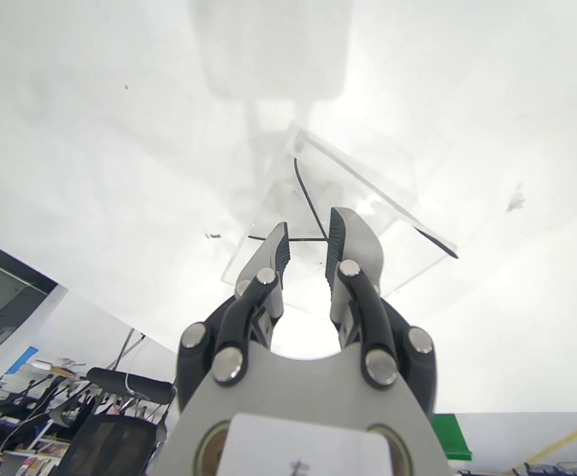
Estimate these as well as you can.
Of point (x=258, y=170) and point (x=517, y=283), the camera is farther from point (x=517, y=283).
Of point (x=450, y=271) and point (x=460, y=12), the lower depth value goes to point (x=460, y=12).
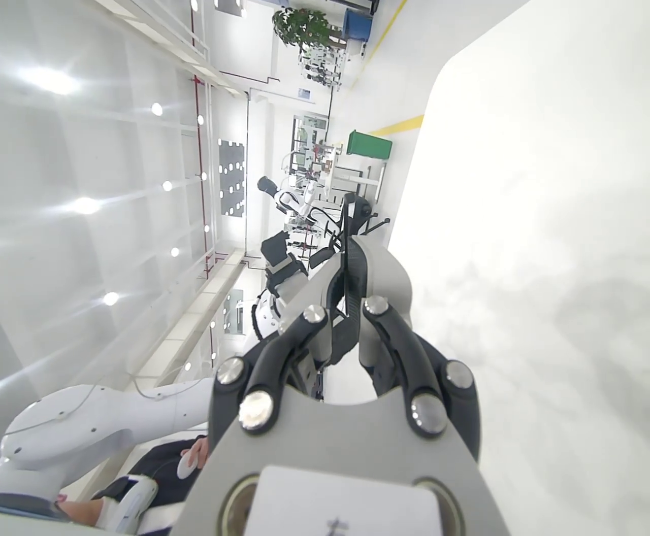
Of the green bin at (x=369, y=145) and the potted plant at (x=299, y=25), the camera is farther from the potted plant.
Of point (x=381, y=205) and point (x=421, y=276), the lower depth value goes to point (x=421, y=276).
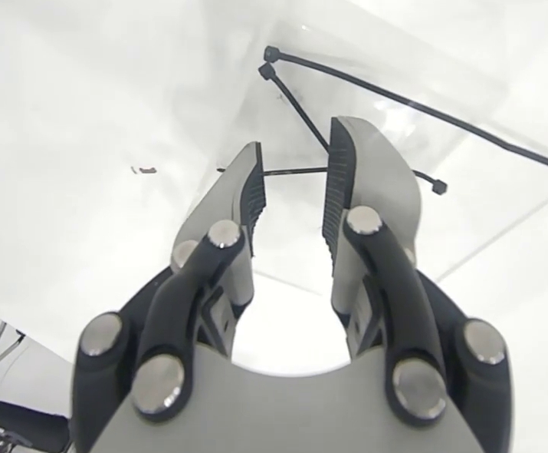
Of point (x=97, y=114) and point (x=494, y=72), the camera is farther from point (x=97, y=114).
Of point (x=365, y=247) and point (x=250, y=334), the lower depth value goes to point (x=365, y=247).
